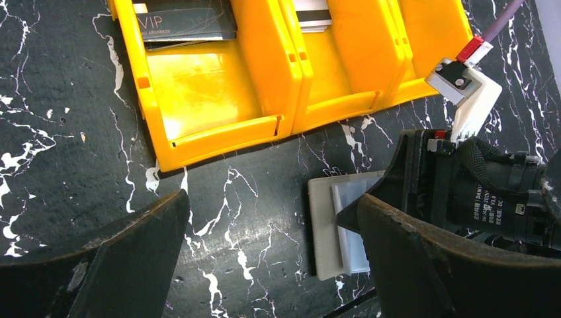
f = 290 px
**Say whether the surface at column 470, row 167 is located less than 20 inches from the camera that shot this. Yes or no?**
yes

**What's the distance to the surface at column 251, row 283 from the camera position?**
27.5 centimeters or so.

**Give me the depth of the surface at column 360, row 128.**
Roughly 34.7 centimeters from the viewpoint.

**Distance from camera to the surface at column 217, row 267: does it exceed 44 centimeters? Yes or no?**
no

